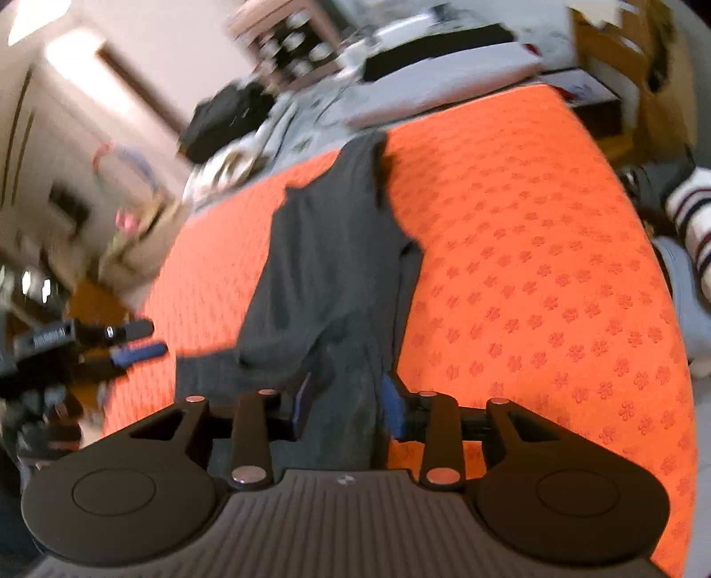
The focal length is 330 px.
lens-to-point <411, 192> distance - 34.1 centimetres
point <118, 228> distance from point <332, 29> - 365.0 centimetres
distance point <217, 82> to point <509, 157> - 122.6 centimetres
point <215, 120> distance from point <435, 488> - 76.3 centimetres
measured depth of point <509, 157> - 29.0 centimetres
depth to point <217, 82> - 101.7 centimetres
